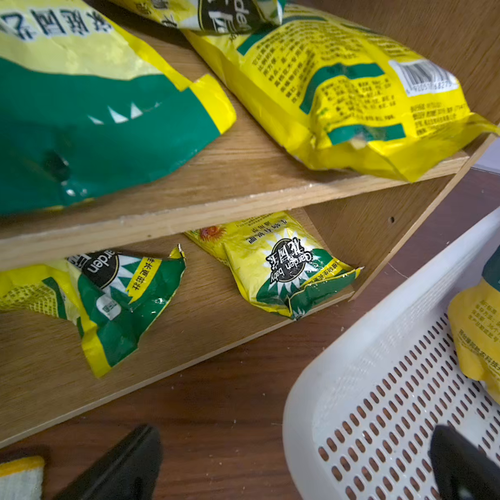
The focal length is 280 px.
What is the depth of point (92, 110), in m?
0.084
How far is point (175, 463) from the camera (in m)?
0.193
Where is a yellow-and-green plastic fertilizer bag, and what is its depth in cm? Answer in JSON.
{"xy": [288, 275], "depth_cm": 23.9}
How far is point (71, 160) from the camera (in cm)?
7.1
